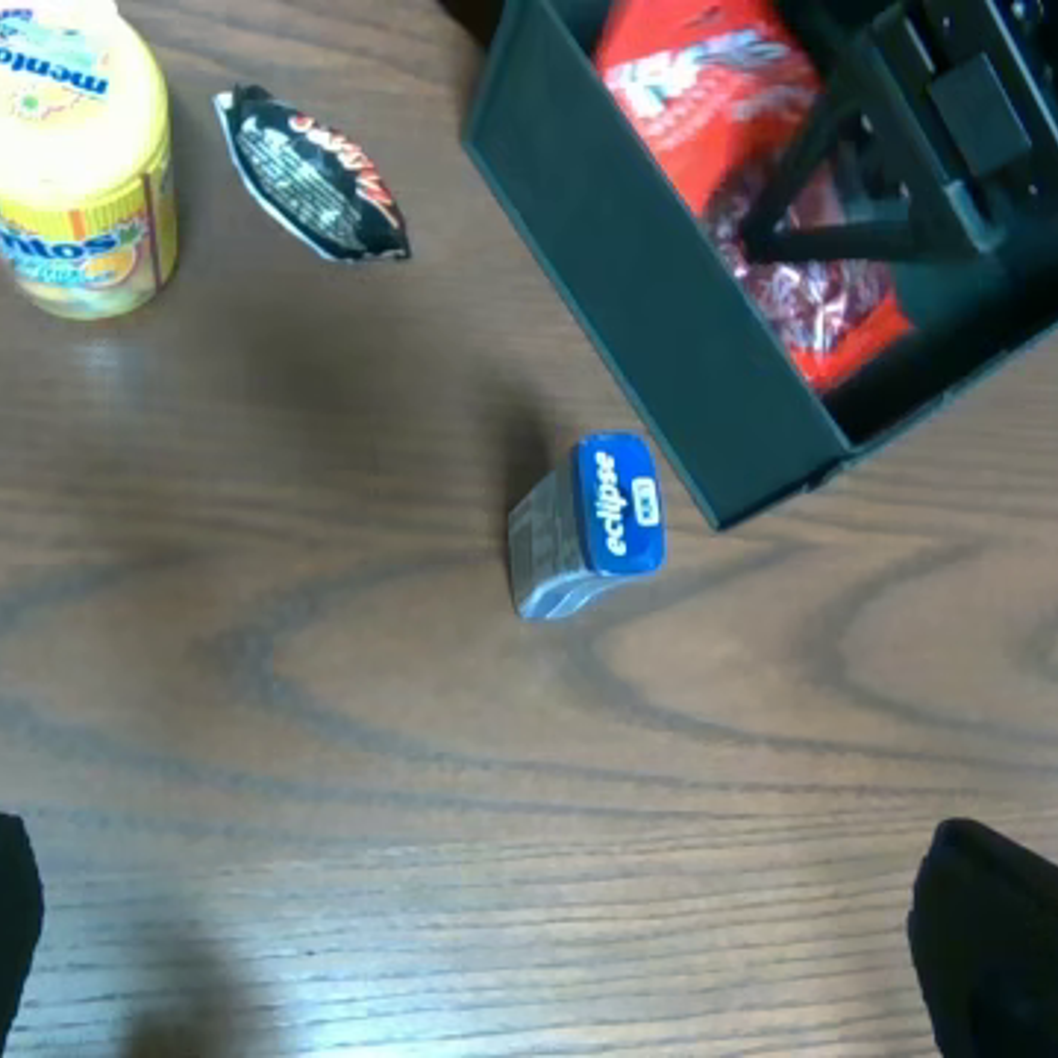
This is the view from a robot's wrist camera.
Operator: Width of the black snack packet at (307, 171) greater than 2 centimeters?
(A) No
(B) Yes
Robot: (B) Yes
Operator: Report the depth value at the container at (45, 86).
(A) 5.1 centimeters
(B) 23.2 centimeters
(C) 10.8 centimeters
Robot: (B) 23.2 centimeters
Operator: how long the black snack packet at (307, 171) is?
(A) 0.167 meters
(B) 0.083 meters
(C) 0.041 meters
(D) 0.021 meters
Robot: (B) 0.083 meters
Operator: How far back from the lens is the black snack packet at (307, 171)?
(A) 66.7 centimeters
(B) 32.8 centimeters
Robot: (B) 32.8 centimeters
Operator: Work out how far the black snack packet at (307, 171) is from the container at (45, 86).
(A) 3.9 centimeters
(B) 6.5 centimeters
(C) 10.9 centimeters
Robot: (C) 10.9 centimeters
